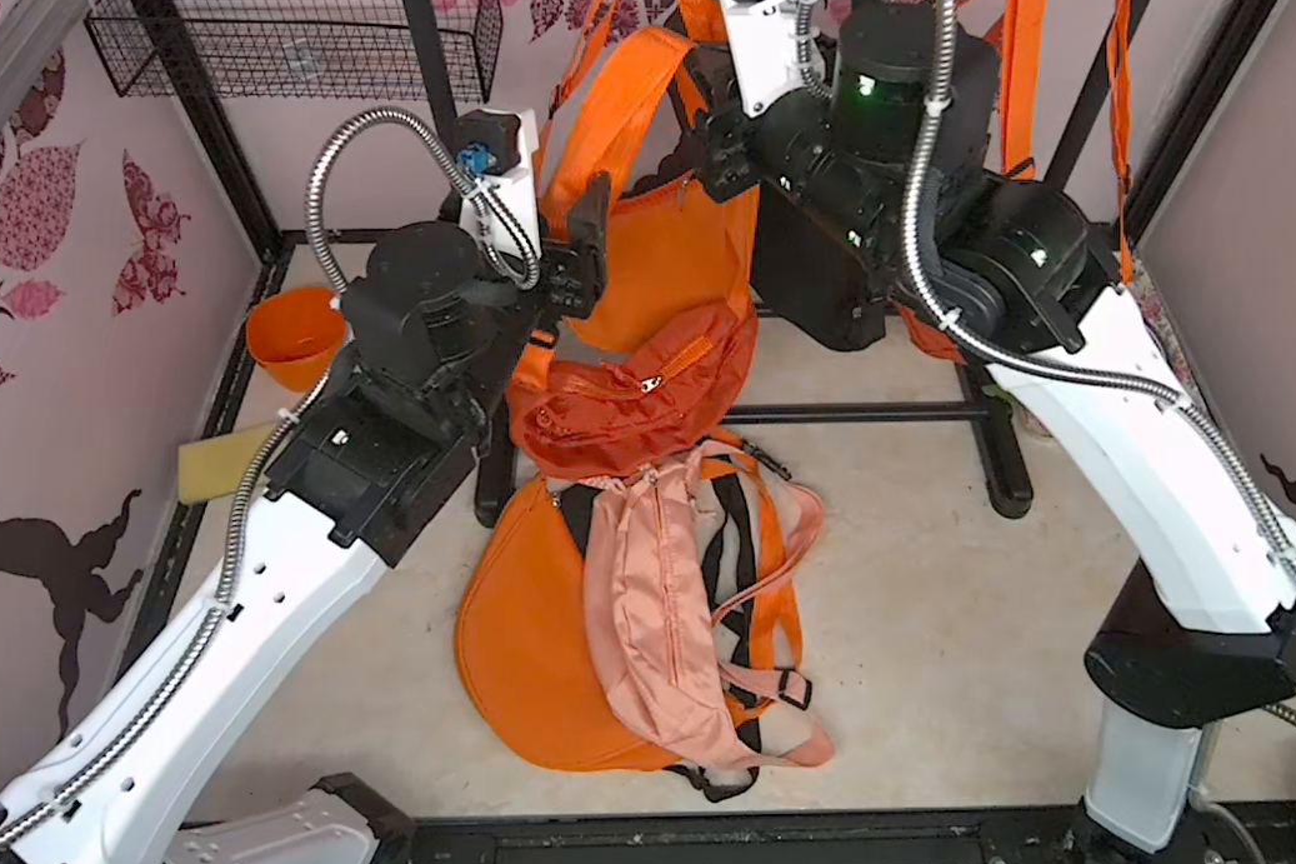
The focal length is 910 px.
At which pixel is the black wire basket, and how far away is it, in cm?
(418, 23), 71.6 cm
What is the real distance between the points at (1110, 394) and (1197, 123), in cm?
86.3
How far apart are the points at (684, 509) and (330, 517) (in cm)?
50.1
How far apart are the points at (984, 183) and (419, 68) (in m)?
0.48
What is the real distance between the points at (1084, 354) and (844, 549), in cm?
57.6
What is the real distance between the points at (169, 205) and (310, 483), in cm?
72.7
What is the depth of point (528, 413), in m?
0.73
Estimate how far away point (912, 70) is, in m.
0.39
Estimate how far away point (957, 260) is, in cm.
42.1
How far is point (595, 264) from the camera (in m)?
0.58
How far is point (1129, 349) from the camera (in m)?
0.44
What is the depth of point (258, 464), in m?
0.48
